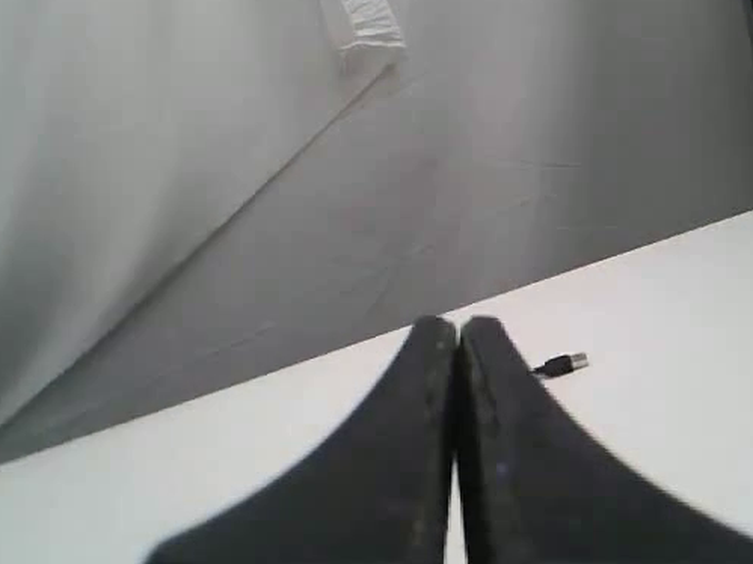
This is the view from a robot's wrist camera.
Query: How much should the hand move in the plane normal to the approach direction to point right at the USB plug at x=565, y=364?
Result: right: 8.7cm, then down: 22.0cm
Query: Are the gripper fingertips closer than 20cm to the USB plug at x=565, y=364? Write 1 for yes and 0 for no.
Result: 0
